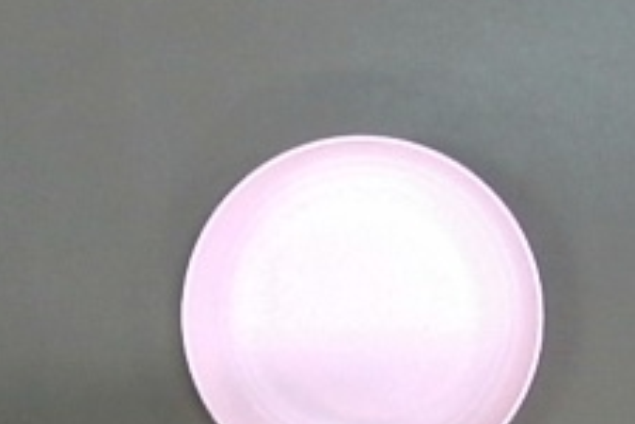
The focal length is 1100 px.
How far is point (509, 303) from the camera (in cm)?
60.2
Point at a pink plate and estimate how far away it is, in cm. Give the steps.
Location: (365, 292)
Edge pixels: (182, 316), (540, 316)
Apparent size = 540 − 182 = 358 px
Actual size ≈ 19.6 cm
Depth = focal length × actual size / apparent size = 1100 × 19.6 / 358 = 60.2 cm
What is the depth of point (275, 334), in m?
0.614
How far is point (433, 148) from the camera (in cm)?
61.3
